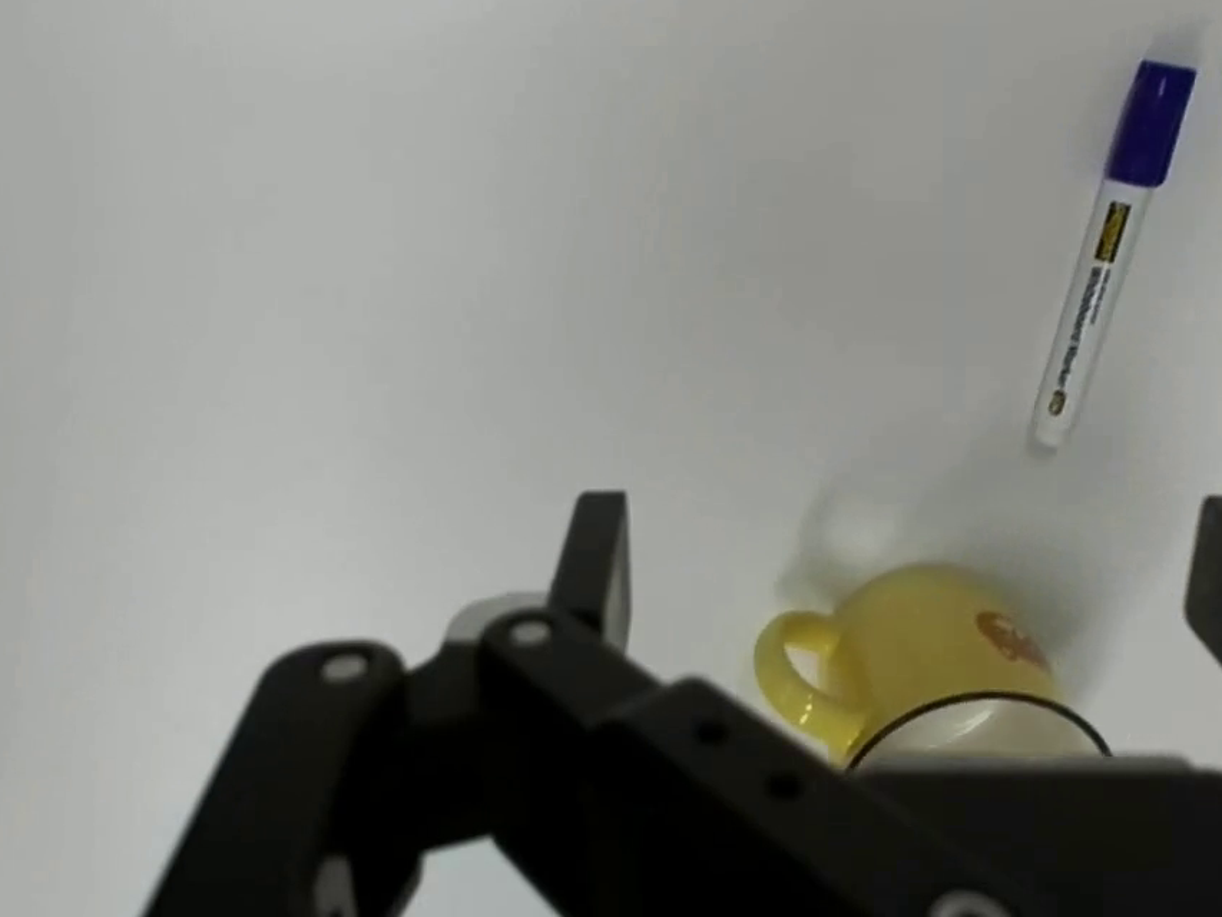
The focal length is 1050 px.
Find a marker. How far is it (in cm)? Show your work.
Location: (1162, 80)
Edges: (1051, 448), (1168, 64)
Span in the image = √((1168 - 1051)² + (448 - 64)²) = 401 px
Real span ≈ 13.4 cm
Depth = focal length · real span / span in the image = 1050 · 13.4 / 401 = 35.1 cm
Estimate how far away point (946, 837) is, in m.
0.085
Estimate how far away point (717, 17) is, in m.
0.330
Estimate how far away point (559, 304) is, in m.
0.363
